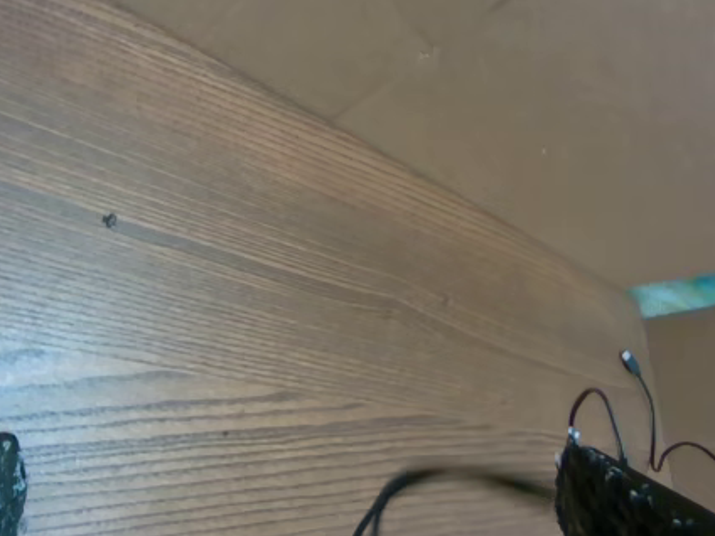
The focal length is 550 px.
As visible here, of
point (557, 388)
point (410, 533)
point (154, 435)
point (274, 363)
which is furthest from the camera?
point (557, 388)

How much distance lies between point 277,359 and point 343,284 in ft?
0.334

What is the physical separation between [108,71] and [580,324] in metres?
0.695

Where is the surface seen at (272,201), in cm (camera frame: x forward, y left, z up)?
(44.6, 7.1, 5.4)

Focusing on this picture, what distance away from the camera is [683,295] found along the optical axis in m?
0.963

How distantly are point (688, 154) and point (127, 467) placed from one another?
23.50 inches

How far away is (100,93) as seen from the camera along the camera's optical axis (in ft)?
1.173

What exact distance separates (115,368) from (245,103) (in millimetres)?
244

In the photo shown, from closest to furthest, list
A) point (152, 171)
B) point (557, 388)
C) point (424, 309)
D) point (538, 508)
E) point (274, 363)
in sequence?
point (152, 171)
point (274, 363)
point (424, 309)
point (538, 508)
point (557, 388)

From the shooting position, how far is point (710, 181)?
2.096 ft

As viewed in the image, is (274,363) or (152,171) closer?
(152,171)

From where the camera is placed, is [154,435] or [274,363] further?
[274,363]

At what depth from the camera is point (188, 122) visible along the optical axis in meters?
0.404

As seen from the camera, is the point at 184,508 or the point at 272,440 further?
the point at 272,440

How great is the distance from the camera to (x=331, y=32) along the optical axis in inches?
16.76

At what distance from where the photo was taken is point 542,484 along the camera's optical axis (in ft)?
2.065

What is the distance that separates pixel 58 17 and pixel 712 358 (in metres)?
1.000

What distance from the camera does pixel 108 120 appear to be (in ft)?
1.170

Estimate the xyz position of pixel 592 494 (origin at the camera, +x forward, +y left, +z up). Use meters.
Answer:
(0.089, -0.037, -0.036)

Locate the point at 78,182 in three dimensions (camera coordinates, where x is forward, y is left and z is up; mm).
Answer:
(331, 177, 54)

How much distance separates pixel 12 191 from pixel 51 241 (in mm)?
36

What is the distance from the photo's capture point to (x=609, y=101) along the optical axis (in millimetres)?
513

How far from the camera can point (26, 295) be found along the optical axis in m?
0.292
